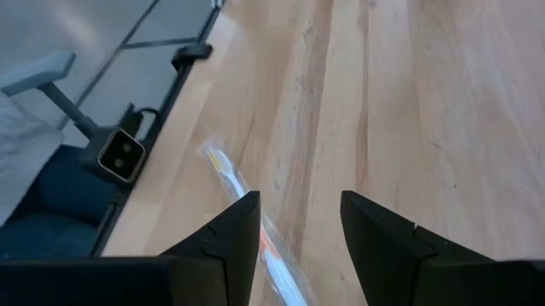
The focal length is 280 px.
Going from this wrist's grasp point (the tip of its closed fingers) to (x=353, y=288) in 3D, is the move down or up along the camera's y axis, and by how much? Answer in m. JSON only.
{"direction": "down", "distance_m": 0.075}

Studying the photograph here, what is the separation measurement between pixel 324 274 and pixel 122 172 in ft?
0.691

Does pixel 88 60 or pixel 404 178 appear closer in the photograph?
pixel 404 178

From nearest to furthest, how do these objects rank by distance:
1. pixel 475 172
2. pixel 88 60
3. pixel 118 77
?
pixel 475 172 → pixel 118 77 → pixel 88 60

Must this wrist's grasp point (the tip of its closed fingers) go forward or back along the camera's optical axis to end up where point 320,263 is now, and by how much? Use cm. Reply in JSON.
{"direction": "forward", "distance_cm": 9.5}

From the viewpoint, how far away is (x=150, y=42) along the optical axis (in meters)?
1.835

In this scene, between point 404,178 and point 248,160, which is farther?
point 248,160

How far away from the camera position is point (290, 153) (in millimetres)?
263

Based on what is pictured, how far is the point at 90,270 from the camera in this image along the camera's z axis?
0.115ft

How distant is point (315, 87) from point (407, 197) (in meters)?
0.150

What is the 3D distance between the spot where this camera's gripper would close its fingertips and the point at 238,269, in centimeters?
4.4

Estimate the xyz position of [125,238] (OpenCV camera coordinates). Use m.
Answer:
(-0.137, 0.078, 0.254)

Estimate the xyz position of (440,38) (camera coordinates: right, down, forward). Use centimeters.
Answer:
(18.5, -12.7, 30.0)

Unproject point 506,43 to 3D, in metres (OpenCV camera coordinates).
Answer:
(0.236, -0.112, 0.275)

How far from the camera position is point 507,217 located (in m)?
0.192

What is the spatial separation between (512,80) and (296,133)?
204 millimetres

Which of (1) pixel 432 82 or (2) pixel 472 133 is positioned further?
(1) pixel 432 82

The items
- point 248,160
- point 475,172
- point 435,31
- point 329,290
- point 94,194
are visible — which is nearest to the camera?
point 329,290

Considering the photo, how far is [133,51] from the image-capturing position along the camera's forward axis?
6.002 ft

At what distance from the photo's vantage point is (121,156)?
270 millimetres

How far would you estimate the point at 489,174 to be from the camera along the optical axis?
210 mm

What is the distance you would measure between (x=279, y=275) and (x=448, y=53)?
277 millimetres

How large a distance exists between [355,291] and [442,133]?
0.152 metres

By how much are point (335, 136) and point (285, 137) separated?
48mm

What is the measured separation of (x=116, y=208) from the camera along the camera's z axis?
0.275 m

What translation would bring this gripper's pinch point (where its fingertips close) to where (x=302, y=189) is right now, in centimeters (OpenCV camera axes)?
(1.5, 1.2, 13.1)

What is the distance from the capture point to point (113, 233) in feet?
0.852
